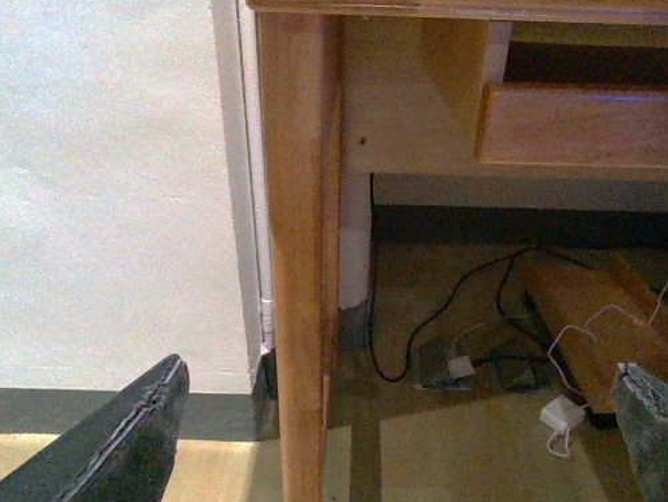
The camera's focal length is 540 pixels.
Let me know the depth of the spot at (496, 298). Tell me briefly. About 51.5 in.
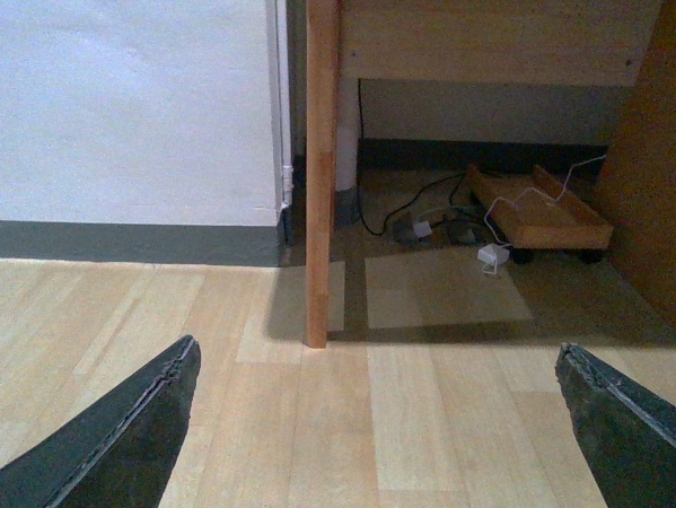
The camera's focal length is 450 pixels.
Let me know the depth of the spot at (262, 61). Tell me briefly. About 34.4 in.
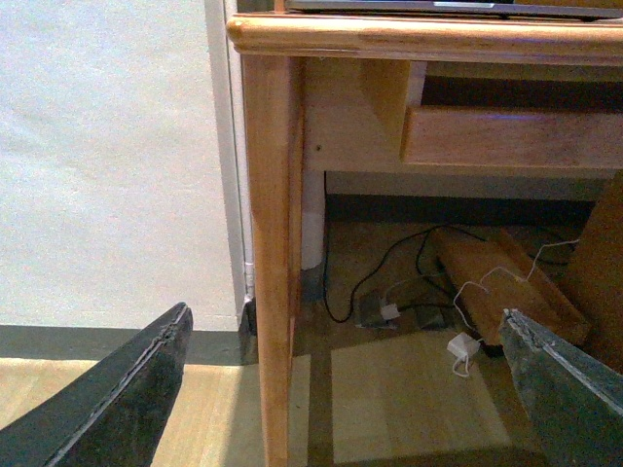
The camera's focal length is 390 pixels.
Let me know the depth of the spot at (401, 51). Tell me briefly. About 11.2 in.
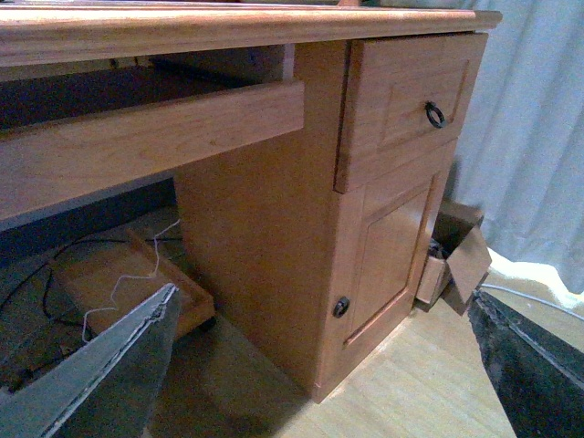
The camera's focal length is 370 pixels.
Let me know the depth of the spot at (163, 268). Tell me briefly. About 36.3 in.
